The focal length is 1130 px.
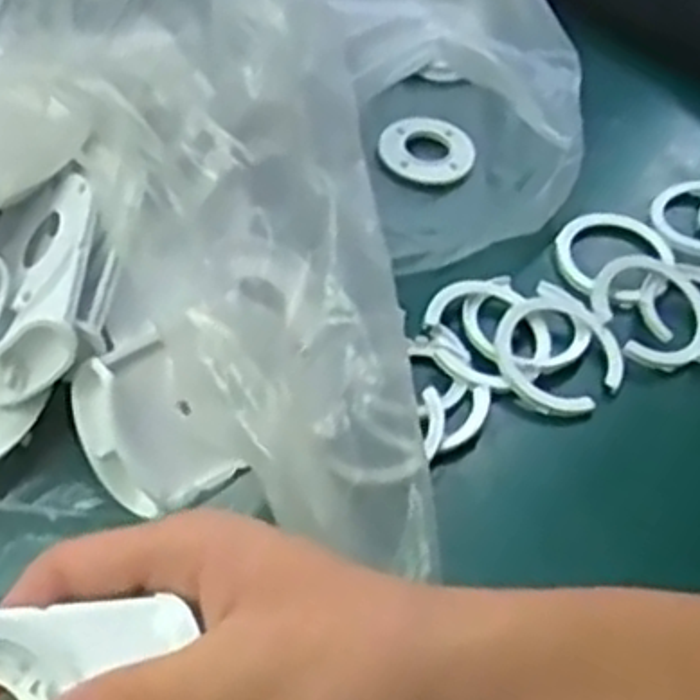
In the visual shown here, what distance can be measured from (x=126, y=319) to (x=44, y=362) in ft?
0.115

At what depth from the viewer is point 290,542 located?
326 mm

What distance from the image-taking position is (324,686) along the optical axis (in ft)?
0.970

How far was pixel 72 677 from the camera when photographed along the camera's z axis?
305mm

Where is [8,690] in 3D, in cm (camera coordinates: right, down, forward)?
(-9.0, 8.9, 30.4)

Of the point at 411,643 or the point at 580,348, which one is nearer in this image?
the point at 411,643

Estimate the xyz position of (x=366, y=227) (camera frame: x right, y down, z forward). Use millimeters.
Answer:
(6, -47, 428)

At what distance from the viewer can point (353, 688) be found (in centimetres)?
29.6

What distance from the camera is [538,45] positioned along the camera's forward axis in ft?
1.712

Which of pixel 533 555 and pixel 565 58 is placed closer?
pixel 533 555

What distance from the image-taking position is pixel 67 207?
40.0cm

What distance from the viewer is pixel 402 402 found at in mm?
419

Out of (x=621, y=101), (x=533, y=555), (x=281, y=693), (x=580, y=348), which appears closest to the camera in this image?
(x=281, y=693)

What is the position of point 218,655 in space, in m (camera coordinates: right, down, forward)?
(-0.034, 0.078, 0.297)

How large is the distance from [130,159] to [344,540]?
0.153 meters

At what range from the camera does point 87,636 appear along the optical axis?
0.310 meters

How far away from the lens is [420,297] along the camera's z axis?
18.14 inches

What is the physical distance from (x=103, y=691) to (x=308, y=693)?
0.171 feet

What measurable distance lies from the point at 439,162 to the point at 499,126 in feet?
0.107

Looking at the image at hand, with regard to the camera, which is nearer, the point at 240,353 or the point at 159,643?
the point at 159,643

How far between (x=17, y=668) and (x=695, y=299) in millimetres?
311

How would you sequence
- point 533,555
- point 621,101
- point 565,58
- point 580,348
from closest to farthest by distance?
point 533,555
point 580,348
point 565,58
point 621,101

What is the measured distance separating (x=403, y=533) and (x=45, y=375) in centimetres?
12.9
